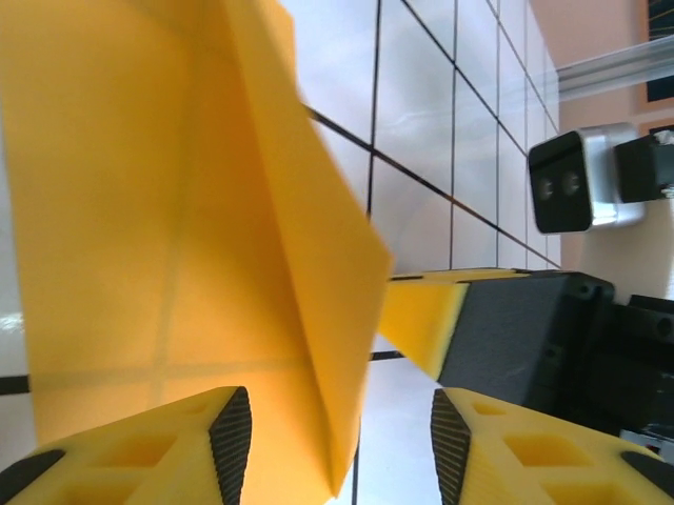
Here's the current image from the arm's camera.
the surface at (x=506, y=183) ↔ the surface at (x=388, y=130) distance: 0.21 meters.
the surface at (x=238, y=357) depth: 0.14 meters.
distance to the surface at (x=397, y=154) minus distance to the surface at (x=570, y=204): 0.06 meters.
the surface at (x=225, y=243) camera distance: 0.13 meters.
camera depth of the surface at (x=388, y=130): 0.22 meters.
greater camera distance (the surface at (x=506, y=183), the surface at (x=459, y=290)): The surface at (x=506, y=183).
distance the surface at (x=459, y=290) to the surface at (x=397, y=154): 0.11 meters.
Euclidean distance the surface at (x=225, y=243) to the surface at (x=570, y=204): 0.13 meters.
